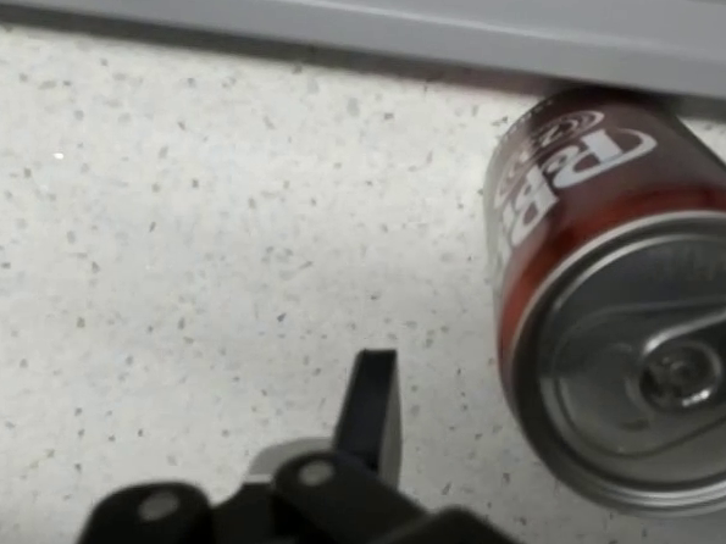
**Question:** Find the distance between the point at [129, 386] and the camera. I need it in centimeters. Answer in JSON.
**Answer:** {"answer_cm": 26.5}

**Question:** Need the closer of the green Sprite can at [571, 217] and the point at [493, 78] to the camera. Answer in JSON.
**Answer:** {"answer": null}

